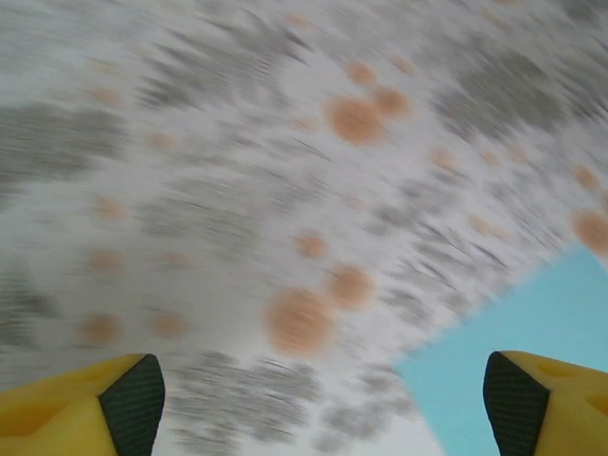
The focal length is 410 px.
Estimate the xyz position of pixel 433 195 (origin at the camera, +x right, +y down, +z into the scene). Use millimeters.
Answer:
(102, -26, 320)

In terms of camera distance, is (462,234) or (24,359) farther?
(462,234)

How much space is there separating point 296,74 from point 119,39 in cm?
14.6

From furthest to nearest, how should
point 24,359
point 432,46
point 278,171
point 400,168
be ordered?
point 432,46
point 400,168
point 278,171
point 24,359

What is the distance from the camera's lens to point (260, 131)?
1.045 ft

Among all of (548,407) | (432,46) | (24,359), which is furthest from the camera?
(432,46)

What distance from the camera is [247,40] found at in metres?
0.36

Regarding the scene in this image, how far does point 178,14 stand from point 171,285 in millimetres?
245

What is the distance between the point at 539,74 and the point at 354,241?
0.29m

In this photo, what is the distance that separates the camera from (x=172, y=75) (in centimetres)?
32.7

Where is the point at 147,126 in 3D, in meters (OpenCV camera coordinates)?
(-0.115, -0.075, 0.303)

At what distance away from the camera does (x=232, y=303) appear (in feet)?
0.85

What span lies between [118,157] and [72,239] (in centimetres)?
6.5

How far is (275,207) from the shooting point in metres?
0.29

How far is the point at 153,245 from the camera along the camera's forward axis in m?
0.27

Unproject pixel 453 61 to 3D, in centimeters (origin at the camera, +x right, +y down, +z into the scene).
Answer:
(14.6, -16.2, 39.3)

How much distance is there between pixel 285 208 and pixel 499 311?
168 millimetres

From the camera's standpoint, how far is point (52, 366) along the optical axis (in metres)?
0.23

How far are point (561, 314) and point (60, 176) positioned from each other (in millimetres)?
363

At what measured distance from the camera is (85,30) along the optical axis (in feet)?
1.09

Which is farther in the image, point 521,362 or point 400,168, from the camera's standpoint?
point 400,168

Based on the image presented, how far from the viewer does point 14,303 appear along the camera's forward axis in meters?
0.24

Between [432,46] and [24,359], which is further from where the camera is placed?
[432,46]
